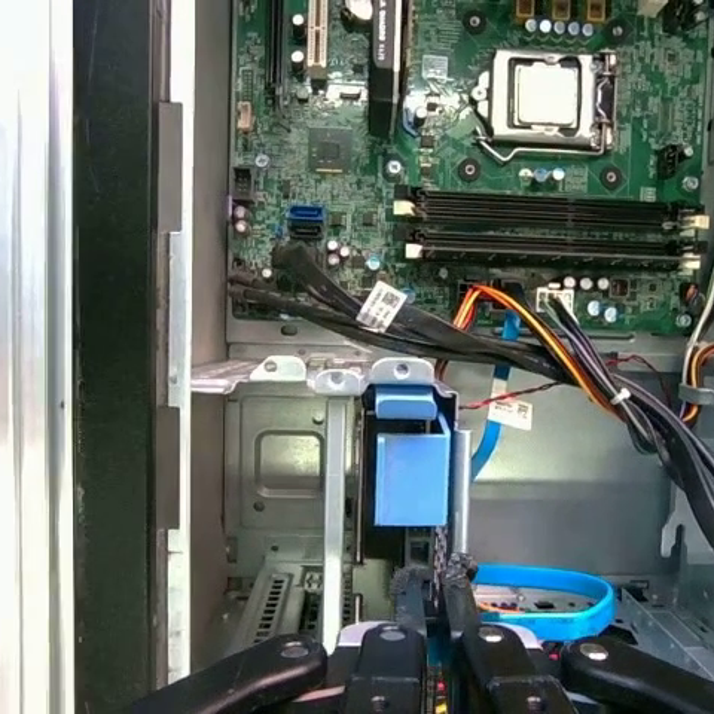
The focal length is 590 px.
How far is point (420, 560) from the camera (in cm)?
17.3
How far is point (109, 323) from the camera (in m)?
0.142
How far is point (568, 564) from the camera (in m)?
0.335
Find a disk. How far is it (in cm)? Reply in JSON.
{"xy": [409, 476], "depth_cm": 16.6}
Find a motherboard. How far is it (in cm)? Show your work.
Location: (513, 134)
Endpoints: (233, 163), (701, 167)
Span in the image = sqrt((701 - 233)^2 + (167 - 163)^2) = 468 px
True span: about 24.4 cm
Distance from the camera = focal length * true span / span in the image = 590 * 24.4 / 468 = 30.8 cm
